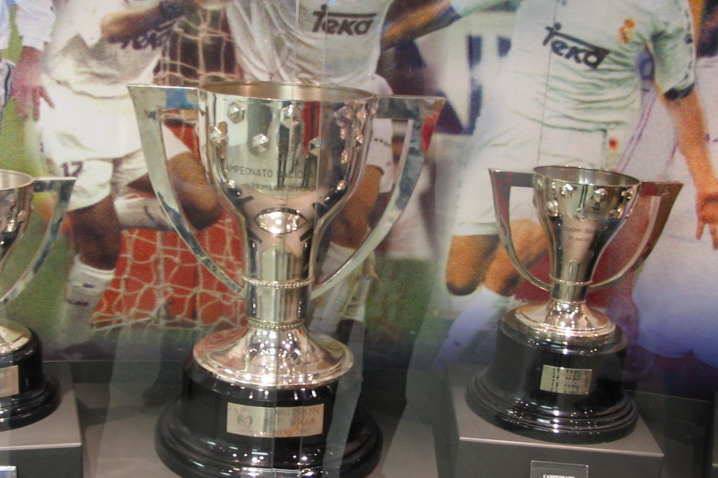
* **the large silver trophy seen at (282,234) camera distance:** 2.54 m
